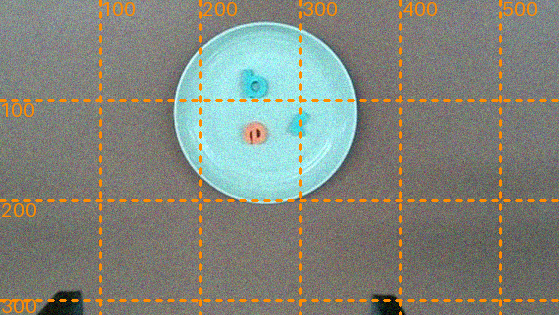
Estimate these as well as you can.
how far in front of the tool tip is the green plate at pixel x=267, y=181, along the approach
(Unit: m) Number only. 0.39
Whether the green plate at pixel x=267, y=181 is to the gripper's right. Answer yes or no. Yes
